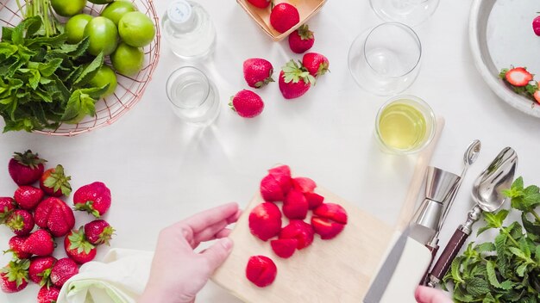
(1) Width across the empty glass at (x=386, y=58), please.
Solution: Something like 91 mm.
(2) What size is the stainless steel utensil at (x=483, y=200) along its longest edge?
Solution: It measures roughly 199 mm.
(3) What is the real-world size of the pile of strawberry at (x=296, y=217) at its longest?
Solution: About 134 mm, I think.
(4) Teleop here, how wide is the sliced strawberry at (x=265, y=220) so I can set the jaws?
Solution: I'd say 43 mm.
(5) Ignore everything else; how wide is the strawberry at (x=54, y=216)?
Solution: 51 mm
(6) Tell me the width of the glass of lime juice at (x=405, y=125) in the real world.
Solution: I'd put it at 74 mm.
